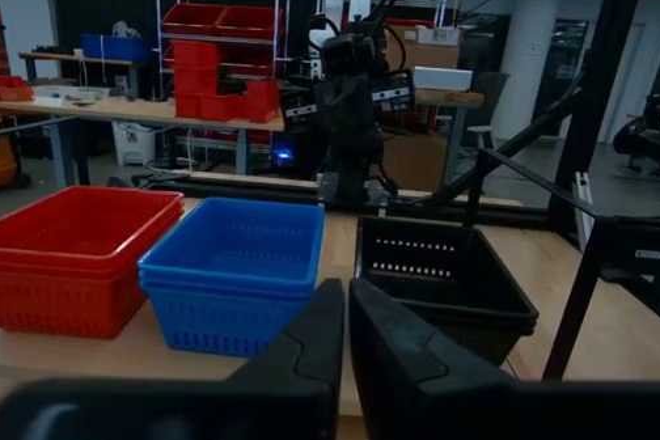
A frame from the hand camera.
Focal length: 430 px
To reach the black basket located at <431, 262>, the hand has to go right.
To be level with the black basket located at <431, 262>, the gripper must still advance twenty-seven centimetres.
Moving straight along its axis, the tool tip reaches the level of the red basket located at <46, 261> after fifteen centimetres.
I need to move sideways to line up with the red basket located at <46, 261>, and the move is eighteen centimetres left.
